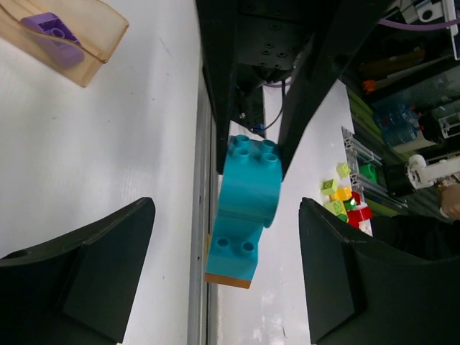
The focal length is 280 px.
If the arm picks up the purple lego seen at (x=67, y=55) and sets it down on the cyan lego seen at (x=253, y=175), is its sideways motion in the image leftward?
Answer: no
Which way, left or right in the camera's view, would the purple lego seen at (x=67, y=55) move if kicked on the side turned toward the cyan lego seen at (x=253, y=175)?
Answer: left
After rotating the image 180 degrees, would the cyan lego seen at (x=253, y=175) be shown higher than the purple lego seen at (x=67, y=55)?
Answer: yes
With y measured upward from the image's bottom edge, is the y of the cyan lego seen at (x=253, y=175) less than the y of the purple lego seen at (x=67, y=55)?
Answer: yes
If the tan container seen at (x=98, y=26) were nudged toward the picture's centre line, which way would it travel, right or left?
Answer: right
